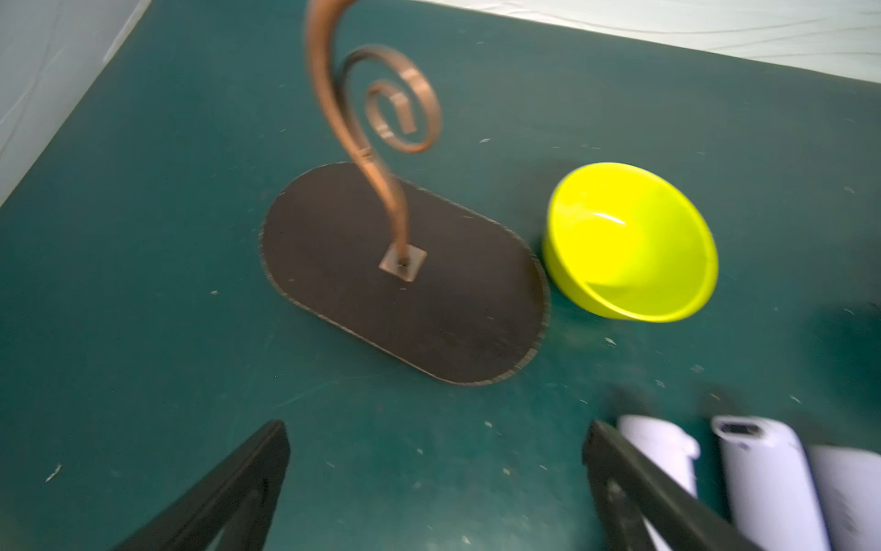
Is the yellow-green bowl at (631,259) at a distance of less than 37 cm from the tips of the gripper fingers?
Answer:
Yes.
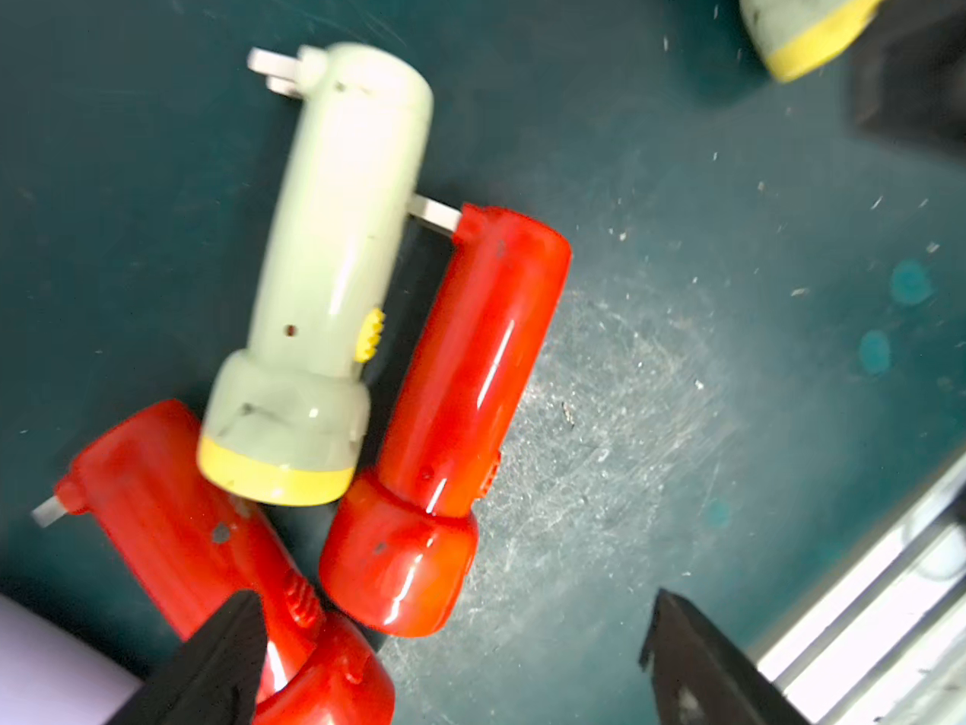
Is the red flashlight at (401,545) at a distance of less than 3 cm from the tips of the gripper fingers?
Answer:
No.
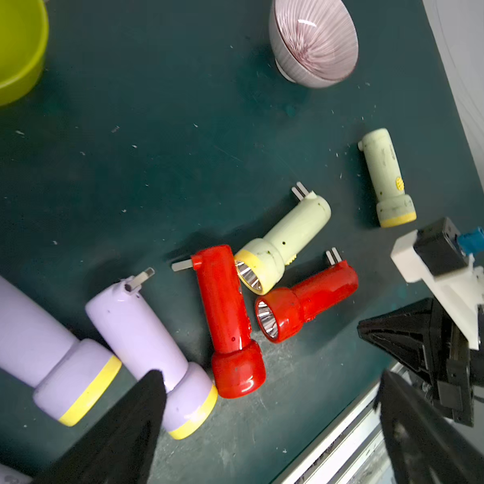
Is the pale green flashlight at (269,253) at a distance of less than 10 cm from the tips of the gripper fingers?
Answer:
No.
